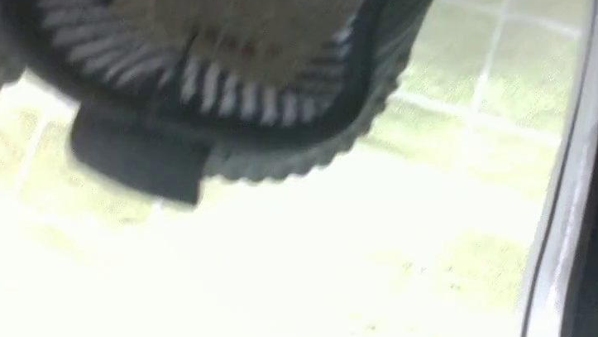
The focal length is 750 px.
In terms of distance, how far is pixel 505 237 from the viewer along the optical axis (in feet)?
0.878

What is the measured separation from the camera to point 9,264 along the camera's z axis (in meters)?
0.281

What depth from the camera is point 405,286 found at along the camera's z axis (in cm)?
27.2

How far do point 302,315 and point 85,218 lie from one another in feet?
0.278

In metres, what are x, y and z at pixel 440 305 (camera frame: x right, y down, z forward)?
(0.052, 0.050, 0.272)

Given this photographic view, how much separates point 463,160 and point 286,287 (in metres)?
0.079

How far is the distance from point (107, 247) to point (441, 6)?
0.147 metres

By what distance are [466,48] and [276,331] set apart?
0.404ft

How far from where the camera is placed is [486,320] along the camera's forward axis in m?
0.271

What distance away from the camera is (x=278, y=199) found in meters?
0.271

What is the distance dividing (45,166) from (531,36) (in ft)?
0.587

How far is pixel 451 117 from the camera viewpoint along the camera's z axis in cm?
26.4

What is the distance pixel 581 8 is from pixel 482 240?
0.297ft

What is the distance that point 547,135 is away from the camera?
263 millimetres

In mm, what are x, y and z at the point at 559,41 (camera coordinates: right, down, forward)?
(93, -45, 260)

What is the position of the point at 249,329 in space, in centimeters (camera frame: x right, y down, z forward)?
(-1.8, 5.8, 27.7)

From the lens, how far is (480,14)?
261 mm

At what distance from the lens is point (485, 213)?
0.267 meters
